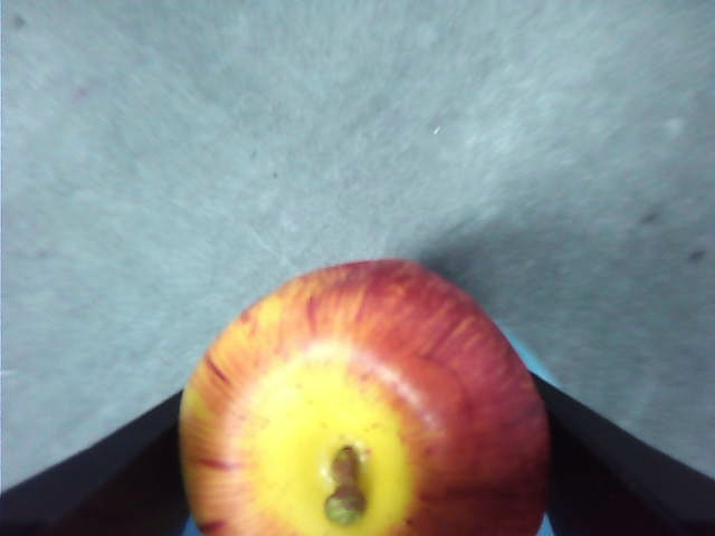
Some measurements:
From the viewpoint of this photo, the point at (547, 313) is 20.4 cm away.
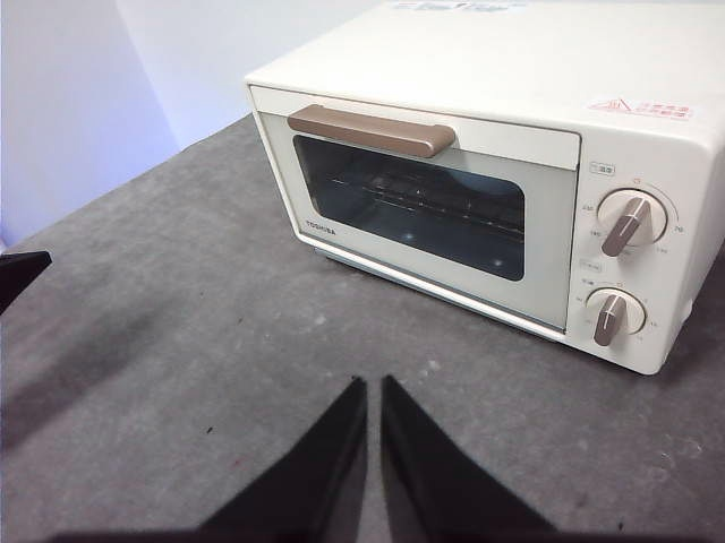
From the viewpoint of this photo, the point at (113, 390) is 46.9 cm away.
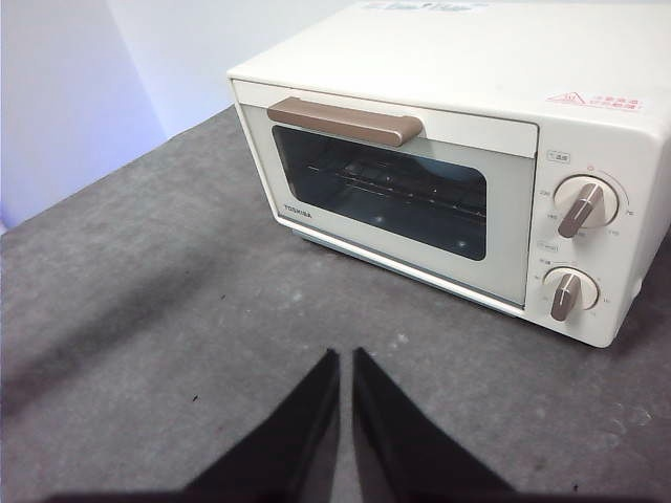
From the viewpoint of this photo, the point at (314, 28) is 49.4 cm away.
